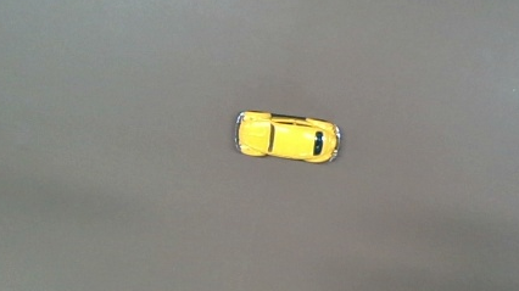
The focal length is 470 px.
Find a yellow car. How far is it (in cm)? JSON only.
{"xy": [262, 134], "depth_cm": 49.6}
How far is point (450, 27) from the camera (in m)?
0.505
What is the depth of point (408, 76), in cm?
51.5
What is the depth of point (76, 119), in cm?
52.5
